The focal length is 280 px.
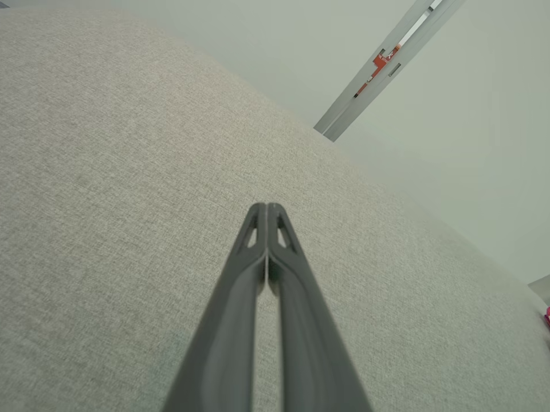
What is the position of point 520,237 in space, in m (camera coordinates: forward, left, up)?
(0.938, -0.803, -0.102)

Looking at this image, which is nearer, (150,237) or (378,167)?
(150,237)

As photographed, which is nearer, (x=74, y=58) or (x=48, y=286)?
(x=48, y=286)

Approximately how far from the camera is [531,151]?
753 mm

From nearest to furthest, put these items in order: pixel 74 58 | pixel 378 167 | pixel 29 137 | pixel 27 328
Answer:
pixel 27 328 → pixel 29 137 → pixel 74 58 → pixel 378 167

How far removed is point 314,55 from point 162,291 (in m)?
0.680

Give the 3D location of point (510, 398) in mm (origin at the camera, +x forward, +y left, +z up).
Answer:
(282, -235, -193)

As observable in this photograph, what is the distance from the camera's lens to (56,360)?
0.393ft

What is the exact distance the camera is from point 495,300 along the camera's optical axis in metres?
0.403

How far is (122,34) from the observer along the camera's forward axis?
307mm

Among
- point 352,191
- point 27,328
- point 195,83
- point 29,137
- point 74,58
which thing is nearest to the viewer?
point 27,328

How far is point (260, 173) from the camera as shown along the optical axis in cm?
27.3

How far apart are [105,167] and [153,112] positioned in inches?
3.28

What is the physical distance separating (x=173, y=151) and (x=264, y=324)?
0.152m

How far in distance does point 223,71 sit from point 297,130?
0.454 ft

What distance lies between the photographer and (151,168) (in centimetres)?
20.4

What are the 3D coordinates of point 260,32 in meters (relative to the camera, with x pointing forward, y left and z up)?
(0.651, 0.033, 0.419)

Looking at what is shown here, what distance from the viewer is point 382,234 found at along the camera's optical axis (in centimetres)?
33.2

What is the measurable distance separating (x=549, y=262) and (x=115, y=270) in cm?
135.2

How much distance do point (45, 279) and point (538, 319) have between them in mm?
671

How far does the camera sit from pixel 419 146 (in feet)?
2.573

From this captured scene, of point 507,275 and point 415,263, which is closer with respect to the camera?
point 415,263

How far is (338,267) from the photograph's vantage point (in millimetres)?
252
